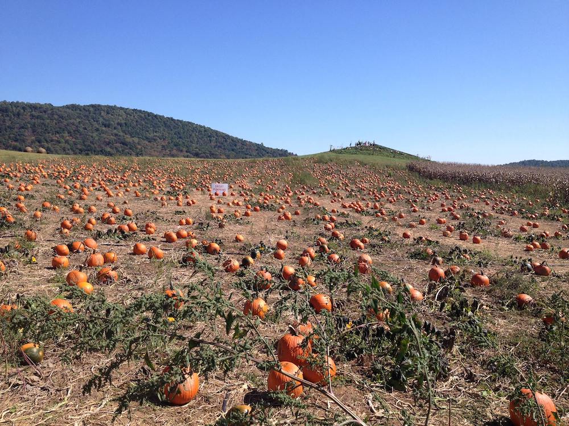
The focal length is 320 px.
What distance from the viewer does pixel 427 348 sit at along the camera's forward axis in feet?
8.69

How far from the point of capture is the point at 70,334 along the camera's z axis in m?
3.60

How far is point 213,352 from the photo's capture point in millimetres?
2453

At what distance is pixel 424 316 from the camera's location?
4.65 meters

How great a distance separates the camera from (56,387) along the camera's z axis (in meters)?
2.97

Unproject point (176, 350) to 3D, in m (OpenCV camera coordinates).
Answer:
(-1.17, 1.48, 3.47)

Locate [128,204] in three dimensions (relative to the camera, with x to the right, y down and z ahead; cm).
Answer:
(-633, -36, 1314)

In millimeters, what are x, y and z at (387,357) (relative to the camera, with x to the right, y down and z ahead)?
(1120, 1571, 3502)

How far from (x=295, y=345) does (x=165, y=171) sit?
25.1 metres

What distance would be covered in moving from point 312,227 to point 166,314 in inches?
333

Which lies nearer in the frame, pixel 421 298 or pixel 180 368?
pixel 180 368

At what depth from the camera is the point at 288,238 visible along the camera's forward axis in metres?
9.09

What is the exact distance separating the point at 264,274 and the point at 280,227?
5.49 m

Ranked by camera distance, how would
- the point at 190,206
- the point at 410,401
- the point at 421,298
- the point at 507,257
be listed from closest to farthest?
the point at 410,401 < the point at 421,298 < the point at 507,257 < the point at 190,206

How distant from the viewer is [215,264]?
657 cm

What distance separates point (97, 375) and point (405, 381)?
2.94 m

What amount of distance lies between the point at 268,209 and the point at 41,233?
8.04 meters

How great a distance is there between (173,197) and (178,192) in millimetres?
1385

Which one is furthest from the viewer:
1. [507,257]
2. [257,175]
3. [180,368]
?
[257,175]

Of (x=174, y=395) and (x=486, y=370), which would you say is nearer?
(x=174, y=395)

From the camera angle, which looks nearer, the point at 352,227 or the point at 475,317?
the point at 475,317

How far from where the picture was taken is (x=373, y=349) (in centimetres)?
346

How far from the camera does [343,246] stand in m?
8.55
